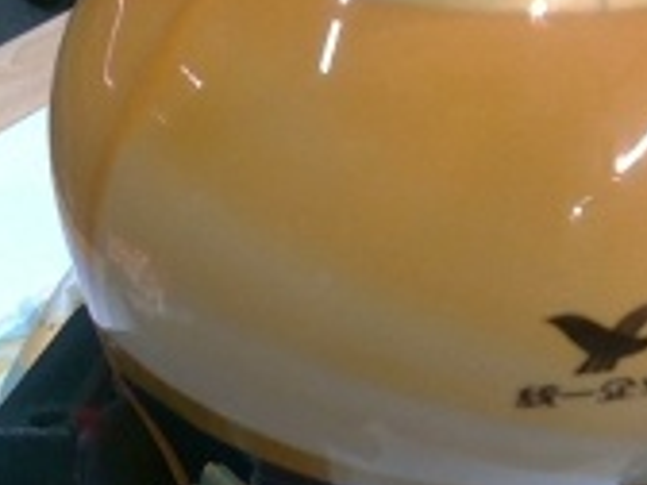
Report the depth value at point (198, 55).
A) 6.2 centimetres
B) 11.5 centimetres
A) 6.2 centimetres
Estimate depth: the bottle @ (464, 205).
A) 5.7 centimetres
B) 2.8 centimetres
A) 5.7 centimetres
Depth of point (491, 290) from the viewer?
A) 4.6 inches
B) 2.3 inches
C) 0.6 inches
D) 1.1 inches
B) 2.3 inches
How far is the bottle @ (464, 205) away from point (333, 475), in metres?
0.027 metres
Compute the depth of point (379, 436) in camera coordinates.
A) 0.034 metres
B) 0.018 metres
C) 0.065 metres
C) 0.065 metres
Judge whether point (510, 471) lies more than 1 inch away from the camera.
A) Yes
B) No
A) Yes
